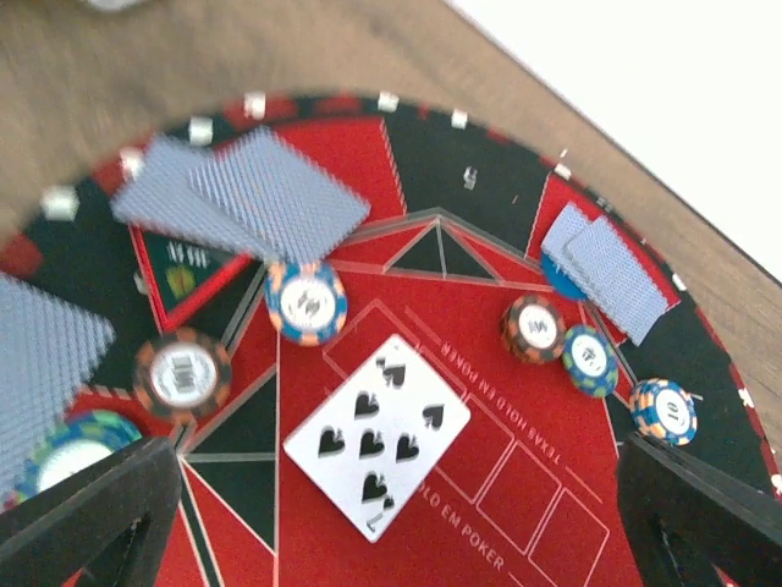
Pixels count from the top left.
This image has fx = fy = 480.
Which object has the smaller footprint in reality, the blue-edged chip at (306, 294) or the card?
The blue-edged chip

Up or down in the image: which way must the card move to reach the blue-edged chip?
Up

